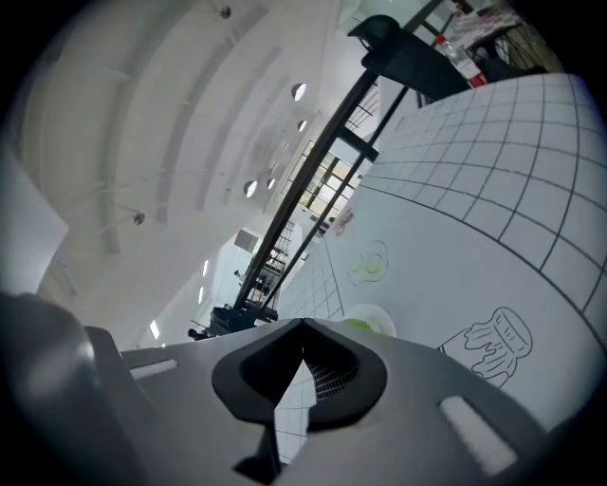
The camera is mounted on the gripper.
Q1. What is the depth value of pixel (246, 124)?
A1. 339.0 centimeters

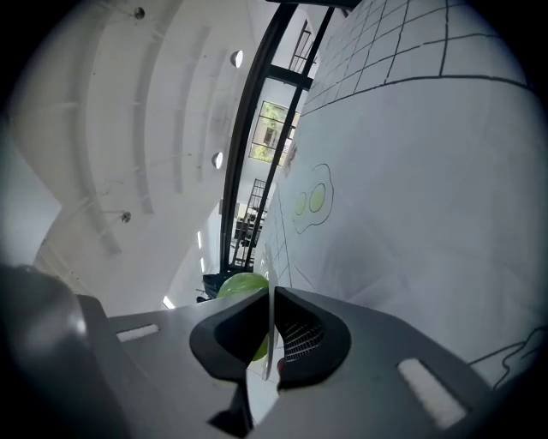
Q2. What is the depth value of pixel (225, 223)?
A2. 82.9 centimeters

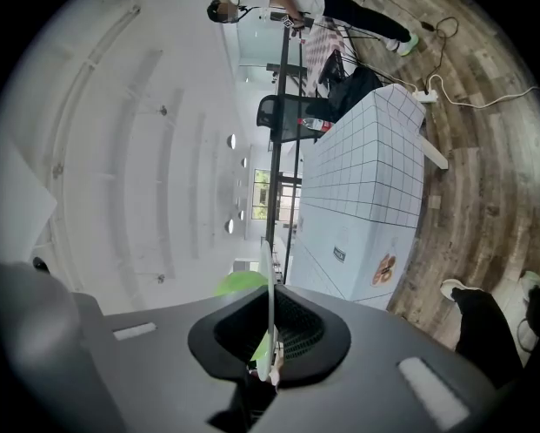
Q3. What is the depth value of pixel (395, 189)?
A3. 33.5 centimeters

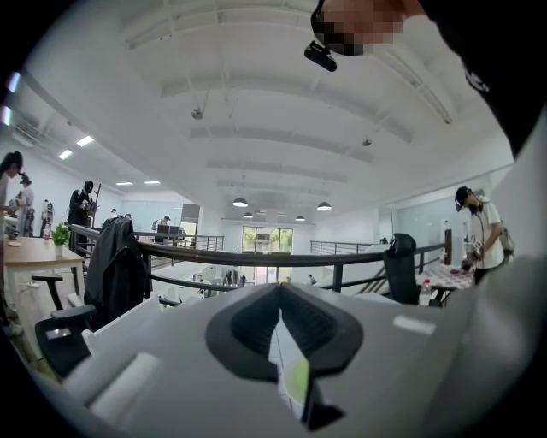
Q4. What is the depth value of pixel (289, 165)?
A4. 409.7 centimeters

